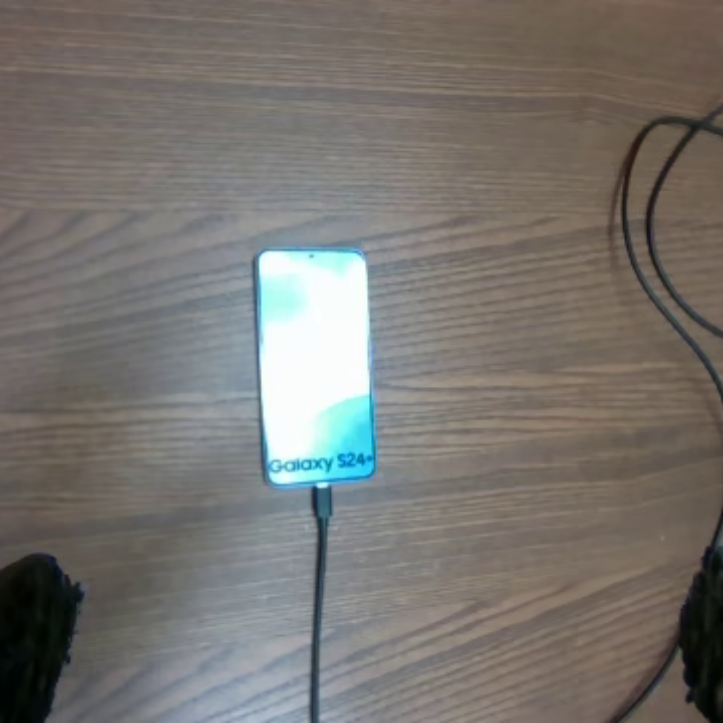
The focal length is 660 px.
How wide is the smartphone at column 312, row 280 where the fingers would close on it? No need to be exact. Roughly 0.08 m.
